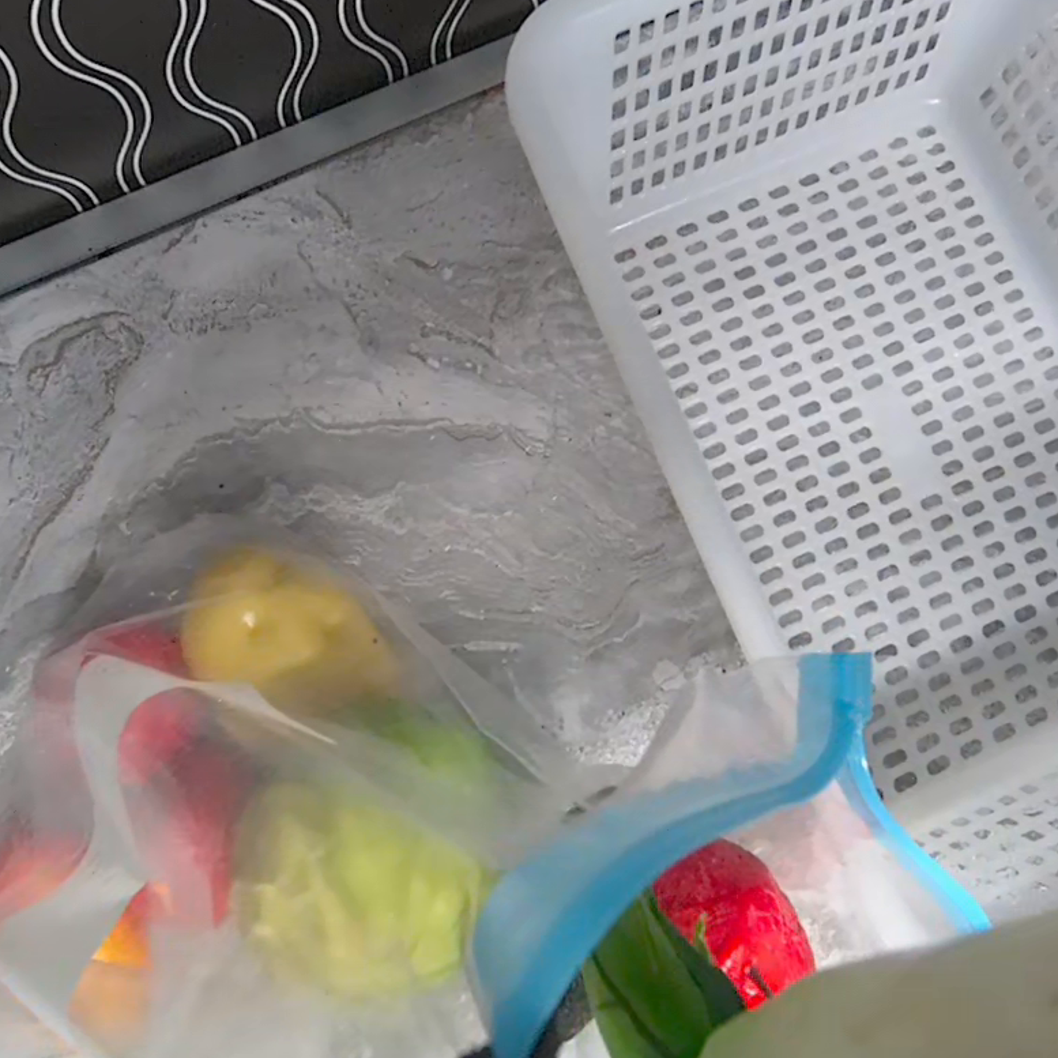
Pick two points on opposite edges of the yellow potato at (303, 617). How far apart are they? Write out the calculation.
Actual span ~ 5.4 cm
Opposite edges: (273, 703), (320, 570)
Apparent span = sqrt((320 - 273)**2 + (703 - 570)**2) = 141 px
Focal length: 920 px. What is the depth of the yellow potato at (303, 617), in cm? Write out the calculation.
Depth = focal length * actual span / apparent span = 920 * 5.4 / 141 = 35.2 cm
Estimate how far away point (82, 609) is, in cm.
38.7
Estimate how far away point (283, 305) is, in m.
0.415
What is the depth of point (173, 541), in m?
0.393
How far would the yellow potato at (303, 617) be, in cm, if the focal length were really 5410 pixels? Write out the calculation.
Depth = focal length * actual span / apparent span = 5410 * 5.4 / 141 = 207.2 cm
